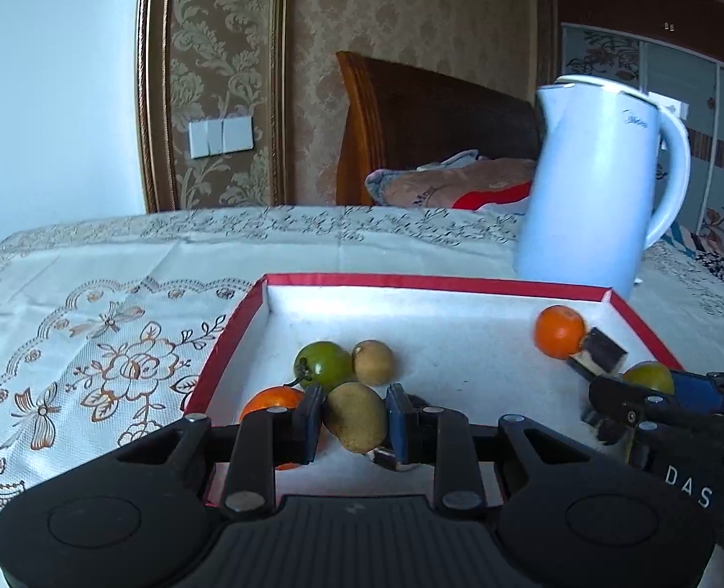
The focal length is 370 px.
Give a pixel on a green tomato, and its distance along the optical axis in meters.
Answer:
[323, 365], 0.210 meters

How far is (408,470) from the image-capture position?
0.17m

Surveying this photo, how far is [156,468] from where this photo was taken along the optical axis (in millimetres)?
62

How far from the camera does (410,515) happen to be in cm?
5.5

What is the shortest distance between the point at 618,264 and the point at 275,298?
13.30 inches

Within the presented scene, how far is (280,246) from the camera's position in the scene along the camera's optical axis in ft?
1.41

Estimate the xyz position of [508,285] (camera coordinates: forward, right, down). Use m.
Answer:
(0.298, 0.124, -0.007)

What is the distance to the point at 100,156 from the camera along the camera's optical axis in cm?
66.1

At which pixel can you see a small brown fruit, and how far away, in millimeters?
[373,362], 221 millimeters

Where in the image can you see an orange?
(271,400)

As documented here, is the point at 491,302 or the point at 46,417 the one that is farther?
the point at 491,302

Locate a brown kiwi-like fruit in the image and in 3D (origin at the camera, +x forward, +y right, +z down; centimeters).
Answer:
(355, 414), at (13.4, -0.2, 4.5)

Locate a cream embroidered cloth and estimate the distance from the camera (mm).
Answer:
[86, 320], 278 mm

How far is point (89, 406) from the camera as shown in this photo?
192 millimetres

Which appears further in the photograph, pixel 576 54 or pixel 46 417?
pixel 576 54

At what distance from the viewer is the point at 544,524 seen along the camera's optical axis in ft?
0.16

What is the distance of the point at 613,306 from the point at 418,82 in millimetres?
1277

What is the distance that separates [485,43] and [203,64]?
161.6 centimetres

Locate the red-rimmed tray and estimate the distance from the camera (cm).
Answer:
(422, 282), 29.7 cm

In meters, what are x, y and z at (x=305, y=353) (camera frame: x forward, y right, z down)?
(0.215, -0.033, 0.035)

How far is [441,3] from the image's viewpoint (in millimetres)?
1271

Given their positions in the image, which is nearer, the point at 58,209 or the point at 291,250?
the point at 291,250

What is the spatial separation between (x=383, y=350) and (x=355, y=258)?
0.20 metres
